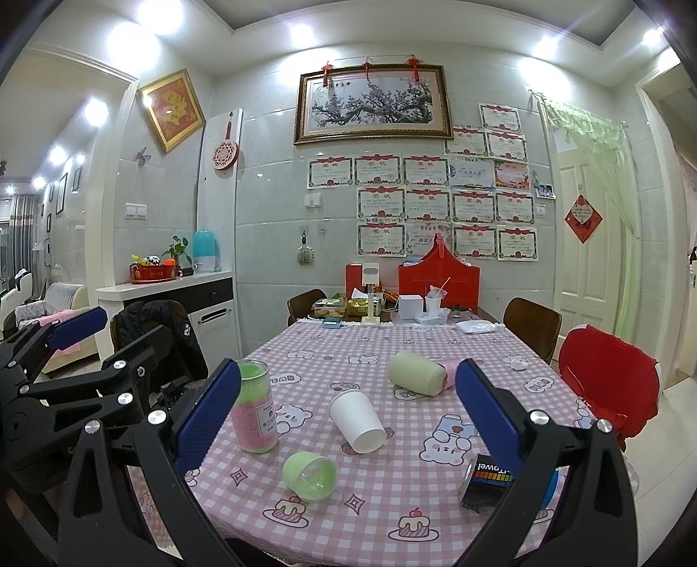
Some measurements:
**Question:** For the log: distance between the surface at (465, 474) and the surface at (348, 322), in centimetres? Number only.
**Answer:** 81

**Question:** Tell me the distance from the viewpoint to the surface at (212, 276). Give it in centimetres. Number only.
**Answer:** 150

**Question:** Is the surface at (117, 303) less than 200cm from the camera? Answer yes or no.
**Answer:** Yes.

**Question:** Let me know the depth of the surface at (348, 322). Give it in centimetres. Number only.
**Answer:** 106

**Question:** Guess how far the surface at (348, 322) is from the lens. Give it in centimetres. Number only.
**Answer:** 104

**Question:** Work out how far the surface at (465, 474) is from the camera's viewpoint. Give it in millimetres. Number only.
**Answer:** 272

